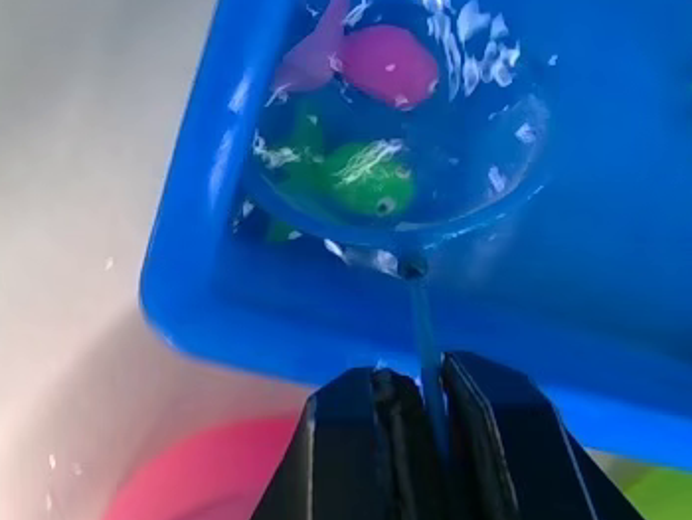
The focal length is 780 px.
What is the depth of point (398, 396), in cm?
8.1
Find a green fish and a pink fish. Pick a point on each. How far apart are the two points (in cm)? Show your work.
Green fish: at (366, 176), depth ≈ 17.4 cm
Pink fish: at (384, 68), depth ≈ 16.7 cm
Difference across the image ≈ 2.3 cm
Depth difference = 17.4 - 16.7 = 0.7 cm
Straight-line distance = √(difference across the image² + depth difference²) = √(2.3² + 0.7²) = 2.4 cm
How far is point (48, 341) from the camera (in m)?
0.179
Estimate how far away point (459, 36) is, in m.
0.175
